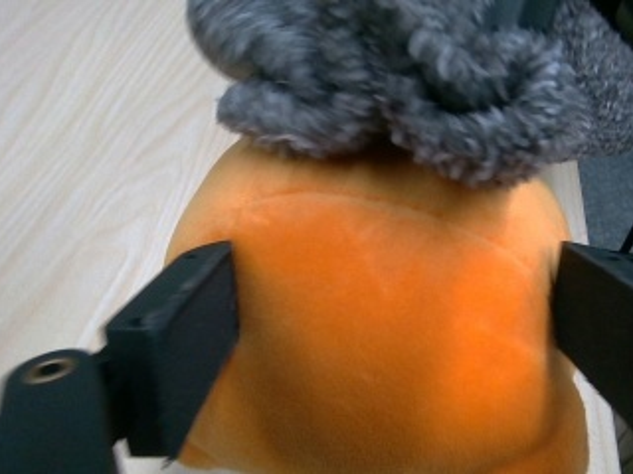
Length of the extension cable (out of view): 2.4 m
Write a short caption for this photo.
Gripper around a plush object
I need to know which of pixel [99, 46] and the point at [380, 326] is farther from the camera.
pixel [99, 46]
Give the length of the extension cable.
2.4 m
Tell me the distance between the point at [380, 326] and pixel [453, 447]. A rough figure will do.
3 centimeters
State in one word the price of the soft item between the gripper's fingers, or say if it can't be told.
Unknown
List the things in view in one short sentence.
A soft orange plush object, fuzzy grey material, black gripper fingers and a pale wood-grain surface are in view.
